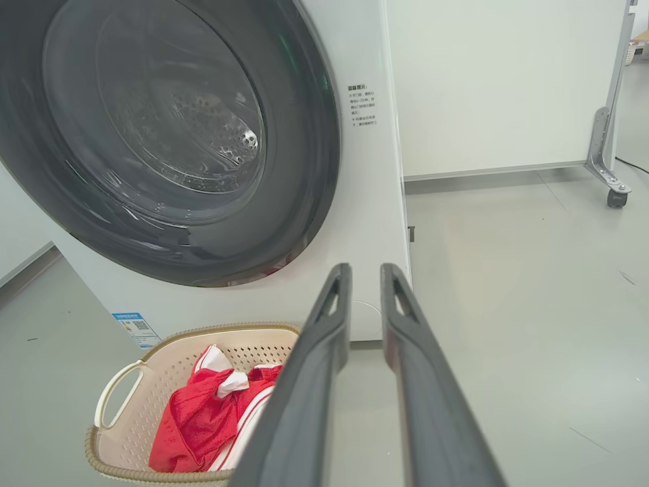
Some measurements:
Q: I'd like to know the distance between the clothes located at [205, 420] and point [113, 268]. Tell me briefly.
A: Looks like 0.297m.
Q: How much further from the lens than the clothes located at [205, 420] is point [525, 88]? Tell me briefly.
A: By about 0.391m.
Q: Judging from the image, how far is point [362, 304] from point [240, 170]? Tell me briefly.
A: Approximately 0.273m.
